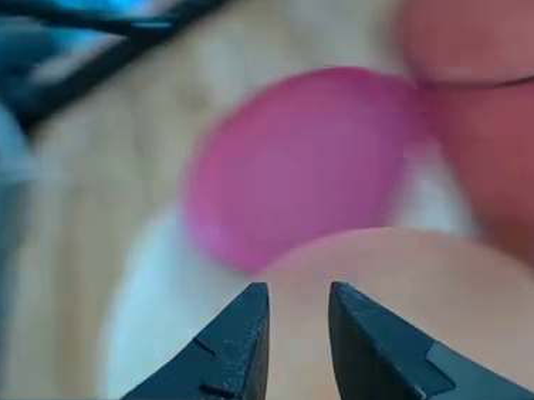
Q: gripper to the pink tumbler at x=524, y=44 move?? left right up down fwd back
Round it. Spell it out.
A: ten centimetres to the right, six centimetres up and twelve centimetres forward
